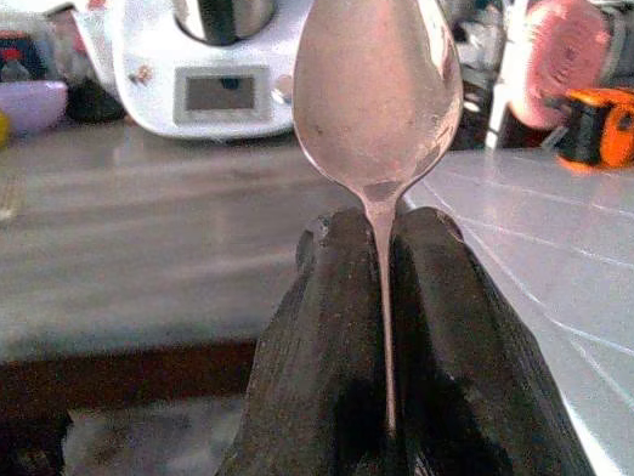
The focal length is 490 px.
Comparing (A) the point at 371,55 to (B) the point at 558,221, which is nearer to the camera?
(A) the point at 371,55

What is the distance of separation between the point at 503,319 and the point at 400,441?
0.075 feet

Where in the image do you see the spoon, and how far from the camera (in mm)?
(375, 74), 116 mm

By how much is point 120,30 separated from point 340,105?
65.1cm

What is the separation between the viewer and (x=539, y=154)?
0.586m

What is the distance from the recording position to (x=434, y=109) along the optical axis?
0.111 m

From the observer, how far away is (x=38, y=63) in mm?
824

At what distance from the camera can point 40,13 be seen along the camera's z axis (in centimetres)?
82.8

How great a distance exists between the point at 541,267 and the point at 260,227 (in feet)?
0.723

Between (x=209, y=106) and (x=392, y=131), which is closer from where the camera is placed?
(x=392, y=131)

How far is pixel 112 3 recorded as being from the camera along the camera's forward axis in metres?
0.799

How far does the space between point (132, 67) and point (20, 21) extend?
329mm

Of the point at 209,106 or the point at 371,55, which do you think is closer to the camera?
the point at 371,55

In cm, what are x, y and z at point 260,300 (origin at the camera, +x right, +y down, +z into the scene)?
(-3.6, 4.0, 31.8)

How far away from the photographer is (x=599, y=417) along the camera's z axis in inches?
8.62

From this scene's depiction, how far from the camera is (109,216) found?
0.445 m

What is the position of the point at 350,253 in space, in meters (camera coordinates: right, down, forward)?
(0.005, 0.002, 0.078)

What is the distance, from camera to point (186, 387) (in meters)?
0.321
